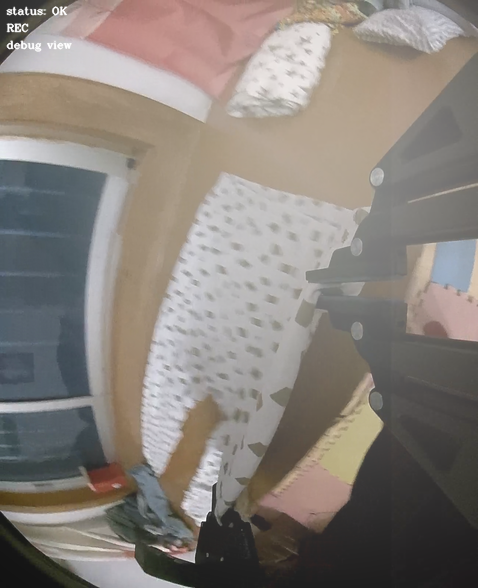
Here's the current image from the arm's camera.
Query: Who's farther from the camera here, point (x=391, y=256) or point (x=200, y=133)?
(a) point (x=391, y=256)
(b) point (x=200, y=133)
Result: b
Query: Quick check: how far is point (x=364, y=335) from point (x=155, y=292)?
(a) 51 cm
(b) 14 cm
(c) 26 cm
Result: a
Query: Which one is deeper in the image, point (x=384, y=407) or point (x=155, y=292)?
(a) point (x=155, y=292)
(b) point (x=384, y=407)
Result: a
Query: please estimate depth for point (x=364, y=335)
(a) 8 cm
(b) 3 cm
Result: a
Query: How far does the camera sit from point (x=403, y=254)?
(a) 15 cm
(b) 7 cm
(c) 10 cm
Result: b
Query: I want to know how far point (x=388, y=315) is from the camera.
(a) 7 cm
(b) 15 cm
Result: a
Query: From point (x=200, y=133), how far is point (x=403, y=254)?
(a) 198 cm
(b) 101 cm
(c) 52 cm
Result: c
